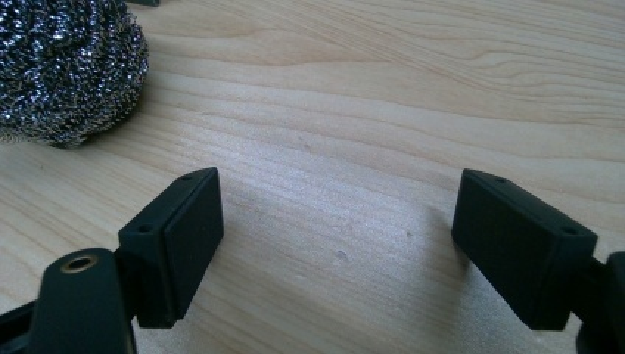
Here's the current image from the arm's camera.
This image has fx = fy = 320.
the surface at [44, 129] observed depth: 99 millimeters.
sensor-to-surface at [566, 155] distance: 120 millimeters.
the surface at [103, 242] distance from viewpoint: 103 millimeters.
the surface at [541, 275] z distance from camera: 63 millimeters.
